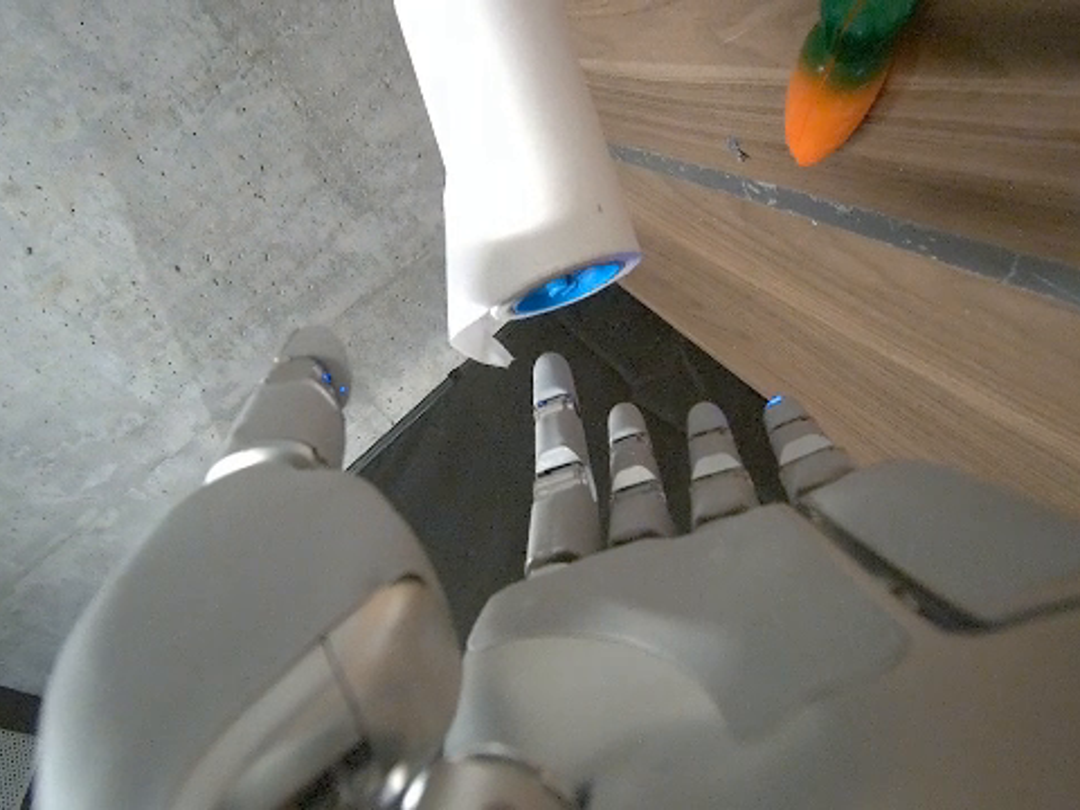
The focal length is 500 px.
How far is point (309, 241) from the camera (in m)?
0.848
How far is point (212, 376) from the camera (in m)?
0.873
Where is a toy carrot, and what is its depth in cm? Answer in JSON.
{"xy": [833, 79], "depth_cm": 21.3}
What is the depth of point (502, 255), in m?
0.139
